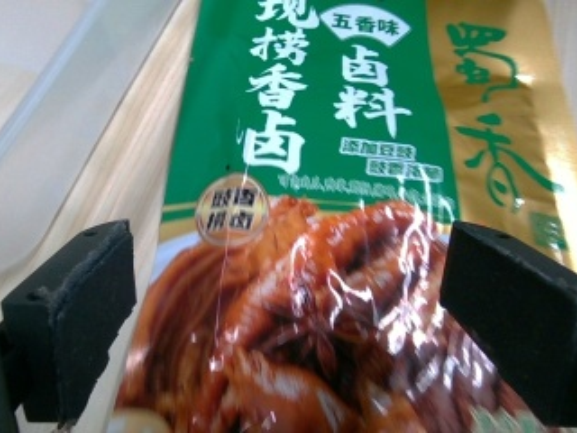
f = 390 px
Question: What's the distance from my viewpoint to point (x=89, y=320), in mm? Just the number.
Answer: 67

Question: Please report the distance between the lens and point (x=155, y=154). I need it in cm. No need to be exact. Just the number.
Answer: 15

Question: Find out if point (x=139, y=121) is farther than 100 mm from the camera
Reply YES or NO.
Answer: YES

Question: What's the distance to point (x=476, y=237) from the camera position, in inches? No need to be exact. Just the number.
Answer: 3

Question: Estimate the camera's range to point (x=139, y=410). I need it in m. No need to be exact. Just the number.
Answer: 0.11

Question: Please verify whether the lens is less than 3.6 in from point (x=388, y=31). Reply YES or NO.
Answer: NO

